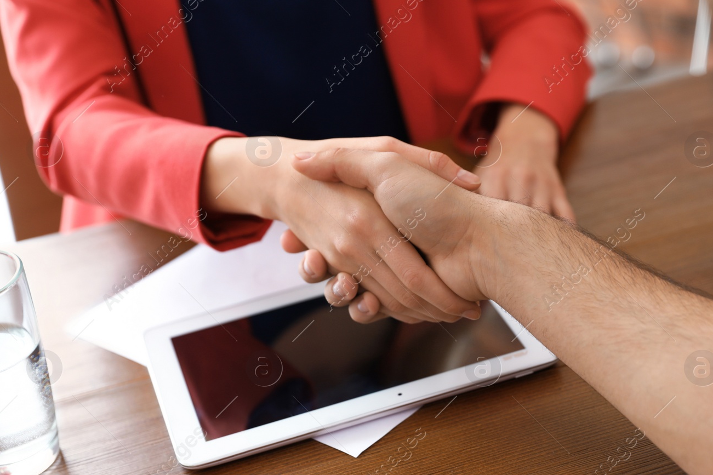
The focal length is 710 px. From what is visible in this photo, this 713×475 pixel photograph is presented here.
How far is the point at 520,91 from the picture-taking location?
1040mm

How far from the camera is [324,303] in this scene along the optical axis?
0.77 m

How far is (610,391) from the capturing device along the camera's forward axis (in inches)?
21.6

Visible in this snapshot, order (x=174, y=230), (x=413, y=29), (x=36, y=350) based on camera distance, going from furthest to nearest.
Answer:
(x=413, y=29) → (x=174, y=230) → (x=36, y=350)

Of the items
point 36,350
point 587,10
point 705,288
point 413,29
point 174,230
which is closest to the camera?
point 36,350

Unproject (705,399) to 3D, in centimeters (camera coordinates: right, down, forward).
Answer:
(24, 11, 49)

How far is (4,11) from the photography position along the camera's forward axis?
1.00 meters

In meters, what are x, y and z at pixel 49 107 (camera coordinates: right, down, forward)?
(-0.40, -0.17, 0.96)

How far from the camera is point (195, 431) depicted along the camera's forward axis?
0.61 metres

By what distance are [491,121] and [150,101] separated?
53cm

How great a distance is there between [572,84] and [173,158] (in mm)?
604

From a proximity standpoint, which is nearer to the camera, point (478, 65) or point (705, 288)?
point (705, 288)

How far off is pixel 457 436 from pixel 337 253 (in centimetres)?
27

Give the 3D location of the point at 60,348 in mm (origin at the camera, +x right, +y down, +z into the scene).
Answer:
(-303, 114, 735)

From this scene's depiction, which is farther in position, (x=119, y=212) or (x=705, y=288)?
(x=119, y=212)

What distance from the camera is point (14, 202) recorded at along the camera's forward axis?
124cm

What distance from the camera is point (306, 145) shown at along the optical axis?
31.9 inches

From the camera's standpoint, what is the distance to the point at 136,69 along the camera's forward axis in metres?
1.08

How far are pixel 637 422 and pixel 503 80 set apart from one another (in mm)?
647

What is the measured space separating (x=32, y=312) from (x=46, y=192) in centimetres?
72

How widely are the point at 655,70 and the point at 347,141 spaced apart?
8.36 ft

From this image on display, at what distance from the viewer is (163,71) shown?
3.53 ft

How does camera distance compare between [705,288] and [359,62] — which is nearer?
[705,288]
